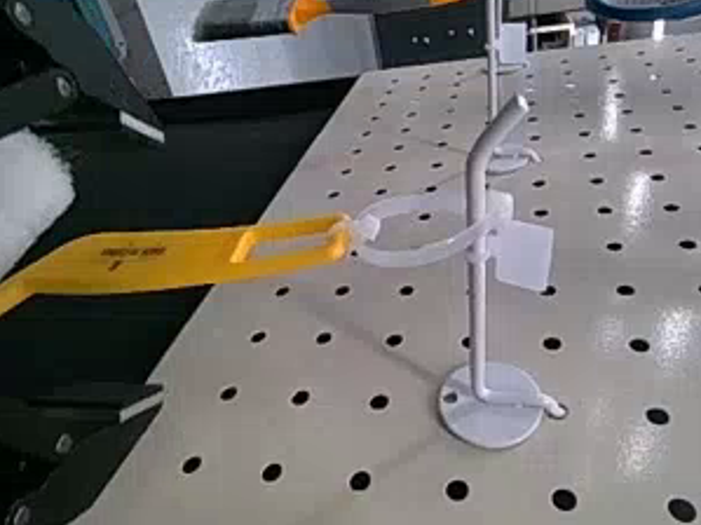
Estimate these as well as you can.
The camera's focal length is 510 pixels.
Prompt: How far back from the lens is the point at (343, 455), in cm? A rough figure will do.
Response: 16

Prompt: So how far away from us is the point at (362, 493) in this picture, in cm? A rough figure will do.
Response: 15

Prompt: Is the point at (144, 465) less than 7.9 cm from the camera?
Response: No

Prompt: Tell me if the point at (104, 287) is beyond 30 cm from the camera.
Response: No

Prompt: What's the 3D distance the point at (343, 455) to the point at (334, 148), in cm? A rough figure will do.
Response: 24

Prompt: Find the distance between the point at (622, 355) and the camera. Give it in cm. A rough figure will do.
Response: 17

